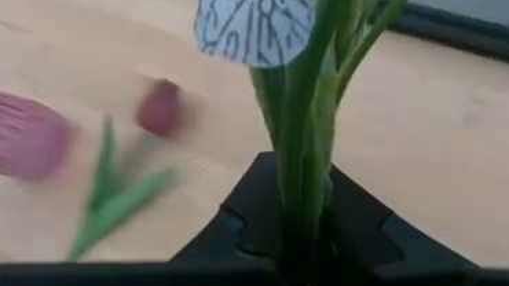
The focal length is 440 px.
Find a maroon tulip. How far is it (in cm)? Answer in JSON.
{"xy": [160, 106], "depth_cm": 35.2}
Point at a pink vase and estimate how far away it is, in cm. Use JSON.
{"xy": [13, 132], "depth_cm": 35.0}
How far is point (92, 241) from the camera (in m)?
0.347
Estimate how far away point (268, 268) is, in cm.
3.5
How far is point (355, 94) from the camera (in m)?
0.348
